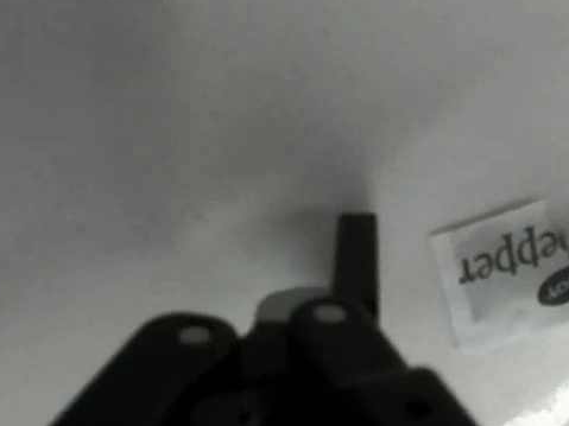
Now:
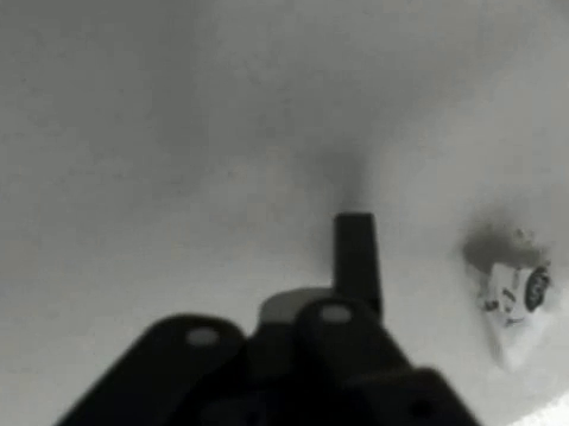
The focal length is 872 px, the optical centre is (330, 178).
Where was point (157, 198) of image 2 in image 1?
[124, 246]
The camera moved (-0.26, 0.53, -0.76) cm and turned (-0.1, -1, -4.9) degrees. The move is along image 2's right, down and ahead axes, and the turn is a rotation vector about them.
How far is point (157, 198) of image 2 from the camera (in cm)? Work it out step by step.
Same point in image 1: (124, 246)
Lens distortion: small
Corrected for the turn = (124, 246) rotated by (0.1, 1, 4.9) degrees = (135, 227)
Disparity in y = 227 - 198 = 29 px
Pixels from centre = 227 - 178 = 49 px
Depth = (focal length * move down - pixels from centre * move ahead) / disparity = (872 * 0.53 - 49 * (-0.76)) / 29 = (462.16 - (-37.24)) / 29 = 499.4 / 29 = 17.2 cm
